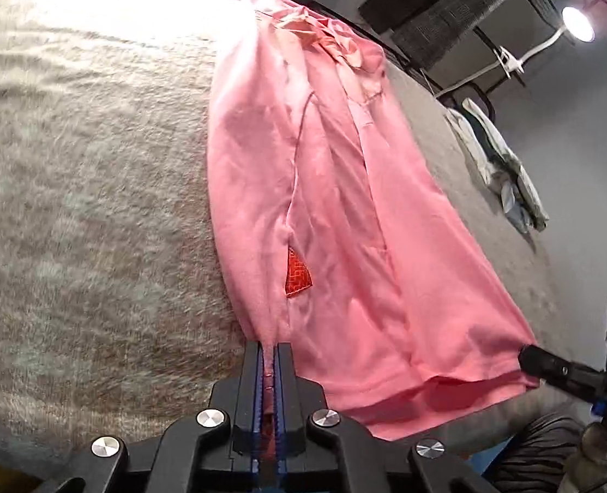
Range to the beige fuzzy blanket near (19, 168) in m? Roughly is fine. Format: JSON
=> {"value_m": 0.13}
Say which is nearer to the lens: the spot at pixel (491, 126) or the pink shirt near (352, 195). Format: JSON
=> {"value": "pink shirt near (352, 195)"}
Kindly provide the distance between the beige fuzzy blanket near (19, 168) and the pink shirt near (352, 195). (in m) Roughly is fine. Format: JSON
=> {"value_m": 0.21}
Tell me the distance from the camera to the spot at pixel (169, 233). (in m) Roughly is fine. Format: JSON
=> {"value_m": 0.16}
